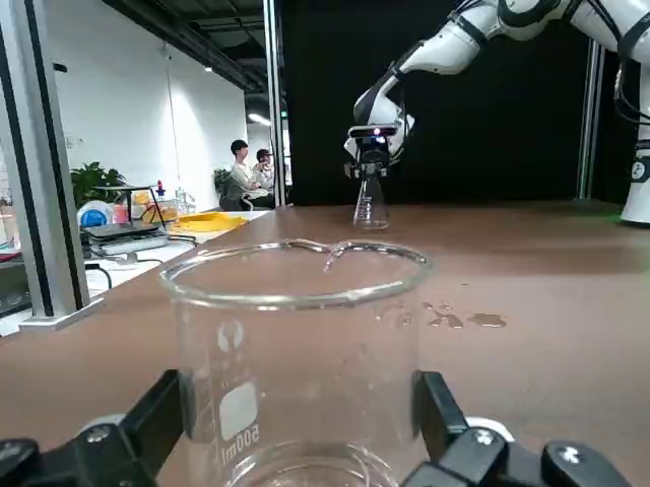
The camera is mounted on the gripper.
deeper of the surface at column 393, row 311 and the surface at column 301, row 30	the surface at column 301, row 30
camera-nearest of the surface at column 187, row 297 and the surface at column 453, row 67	the surface at column 187, row 297
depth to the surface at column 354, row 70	1.444m
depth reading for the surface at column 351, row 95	1.466m
